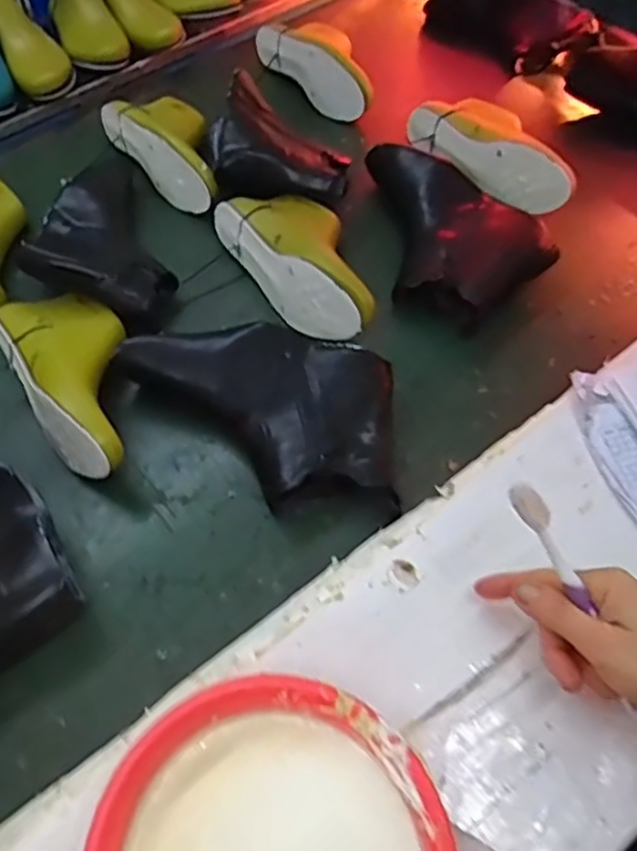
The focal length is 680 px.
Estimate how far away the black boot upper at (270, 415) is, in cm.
60.2
